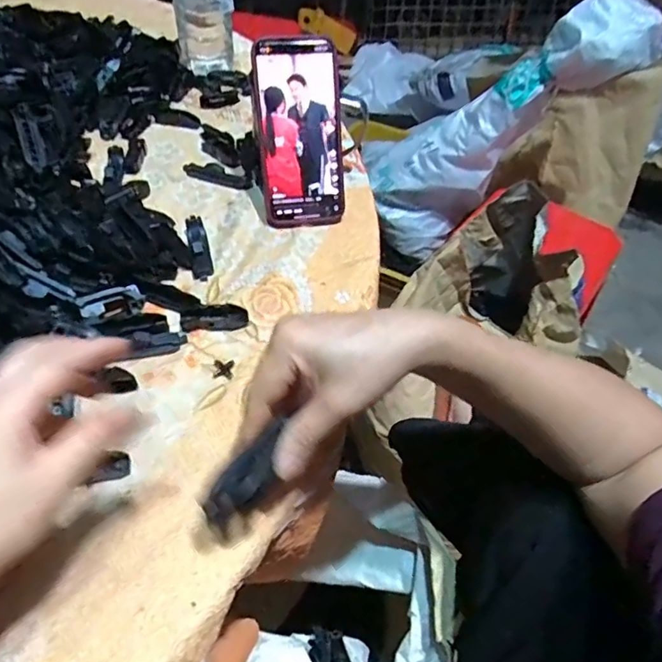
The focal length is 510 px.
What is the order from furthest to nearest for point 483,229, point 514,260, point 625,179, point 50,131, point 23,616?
point 625,179 > point 514,260 > point 483,229 > point 50,131 > point 23,616

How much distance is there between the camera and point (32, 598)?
0.282 meters

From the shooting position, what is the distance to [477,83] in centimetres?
102.4

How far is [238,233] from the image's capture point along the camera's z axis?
1.569 feet

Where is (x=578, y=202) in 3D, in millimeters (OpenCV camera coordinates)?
(539, -280, 1121)

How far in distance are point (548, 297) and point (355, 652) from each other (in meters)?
0.500

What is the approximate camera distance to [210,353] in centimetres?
39.3

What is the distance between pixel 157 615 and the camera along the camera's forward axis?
282mm

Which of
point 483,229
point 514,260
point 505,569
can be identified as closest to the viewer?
point 505,569

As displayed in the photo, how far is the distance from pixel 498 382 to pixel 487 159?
718 millimetres

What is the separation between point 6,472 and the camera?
0.222 metres

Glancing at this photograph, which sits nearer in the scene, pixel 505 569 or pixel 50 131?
pixel 505 569

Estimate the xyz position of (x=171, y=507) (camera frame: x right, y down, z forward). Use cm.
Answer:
(-10.1, 11.2, 32.0)

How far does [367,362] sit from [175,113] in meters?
0.447

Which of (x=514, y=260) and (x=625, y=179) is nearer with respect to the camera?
(x=514, y=260)

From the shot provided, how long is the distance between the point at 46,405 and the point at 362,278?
28.8 cm

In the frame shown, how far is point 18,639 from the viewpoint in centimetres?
26.9

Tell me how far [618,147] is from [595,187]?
0.101 m

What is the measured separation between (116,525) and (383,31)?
6.529 ft

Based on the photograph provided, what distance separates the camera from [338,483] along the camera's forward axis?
0.516 m

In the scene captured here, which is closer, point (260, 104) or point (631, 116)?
point (260, 104)

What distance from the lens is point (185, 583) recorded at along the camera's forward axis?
29.4 cm

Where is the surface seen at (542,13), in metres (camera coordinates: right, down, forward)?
(0.625, -0.941, 1.527)
